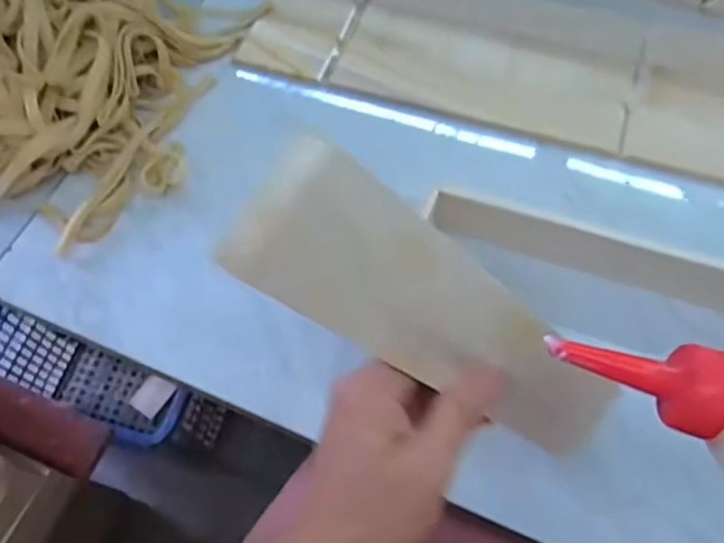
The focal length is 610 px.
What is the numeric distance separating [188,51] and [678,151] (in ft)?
1.510

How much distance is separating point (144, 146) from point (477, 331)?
0.379 m

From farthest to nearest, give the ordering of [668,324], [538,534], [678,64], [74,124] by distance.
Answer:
[678,64] > [74,124] > [668,324] > [538,534]

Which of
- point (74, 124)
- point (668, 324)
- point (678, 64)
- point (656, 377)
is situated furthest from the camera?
point (678, 64)

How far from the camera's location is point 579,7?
2.010 ft

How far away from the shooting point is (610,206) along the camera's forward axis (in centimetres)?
51.4

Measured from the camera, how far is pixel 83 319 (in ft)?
1.574

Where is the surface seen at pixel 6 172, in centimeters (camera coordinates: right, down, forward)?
(-29.8, -8.3, 50.9)

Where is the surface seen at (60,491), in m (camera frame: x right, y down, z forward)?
(-0.309, 0.225, 0.621)

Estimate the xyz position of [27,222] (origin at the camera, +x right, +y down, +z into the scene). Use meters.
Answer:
(-0.291, -0.042, 0.528)

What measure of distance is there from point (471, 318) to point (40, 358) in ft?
3.333

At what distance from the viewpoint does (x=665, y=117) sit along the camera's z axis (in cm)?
55.6

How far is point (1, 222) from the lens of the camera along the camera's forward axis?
526mm

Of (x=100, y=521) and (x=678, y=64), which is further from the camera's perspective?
(x=100, y=521)

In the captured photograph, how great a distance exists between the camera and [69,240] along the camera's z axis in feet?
1.658

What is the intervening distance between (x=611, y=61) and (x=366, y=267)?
18.57 inches

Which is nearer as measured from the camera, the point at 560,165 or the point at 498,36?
the point at 560,165

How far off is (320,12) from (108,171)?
0.874 ft

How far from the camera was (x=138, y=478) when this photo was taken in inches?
40.31

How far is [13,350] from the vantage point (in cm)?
100.1

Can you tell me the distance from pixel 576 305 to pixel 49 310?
1.377ft

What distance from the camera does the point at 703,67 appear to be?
0.580 meters
